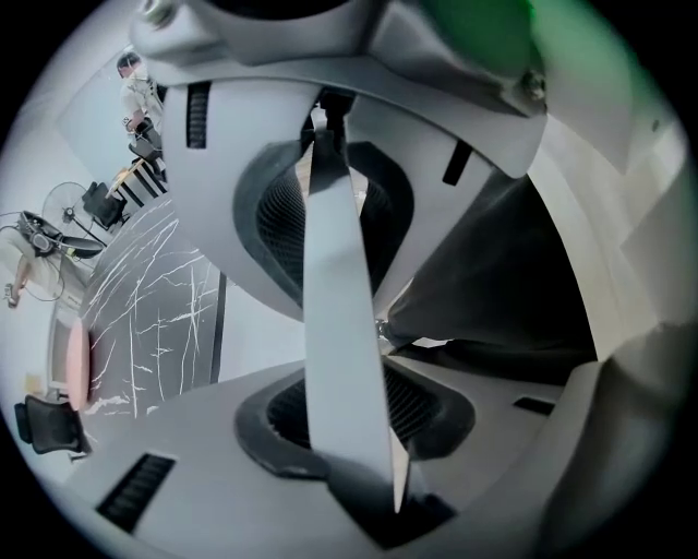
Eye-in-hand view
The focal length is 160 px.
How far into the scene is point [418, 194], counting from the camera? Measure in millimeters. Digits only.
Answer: 77
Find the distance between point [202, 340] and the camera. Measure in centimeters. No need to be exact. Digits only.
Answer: 15
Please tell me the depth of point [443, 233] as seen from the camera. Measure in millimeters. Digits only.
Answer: 83
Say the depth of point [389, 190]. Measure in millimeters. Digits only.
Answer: 78
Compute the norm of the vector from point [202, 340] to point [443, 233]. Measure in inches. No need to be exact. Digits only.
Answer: 10
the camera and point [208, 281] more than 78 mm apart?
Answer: Yes
